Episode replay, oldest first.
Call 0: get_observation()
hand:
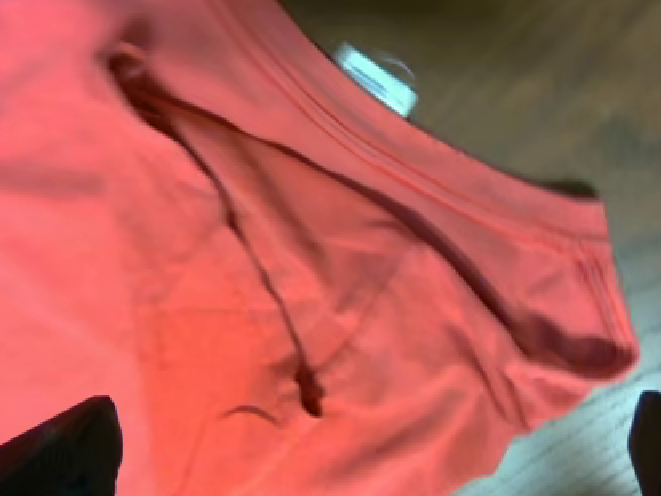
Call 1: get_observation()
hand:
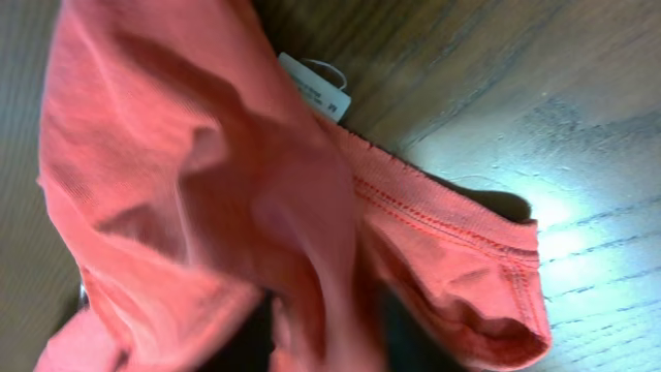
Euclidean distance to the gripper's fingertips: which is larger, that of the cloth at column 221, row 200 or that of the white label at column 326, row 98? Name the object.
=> The white label.
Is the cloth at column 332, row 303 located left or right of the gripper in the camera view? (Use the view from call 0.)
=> Left.
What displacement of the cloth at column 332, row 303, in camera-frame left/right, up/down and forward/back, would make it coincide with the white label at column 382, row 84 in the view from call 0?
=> Right by 2.1 centimeters, up by 8.8 centimeters and back by 2.7 centimeters.
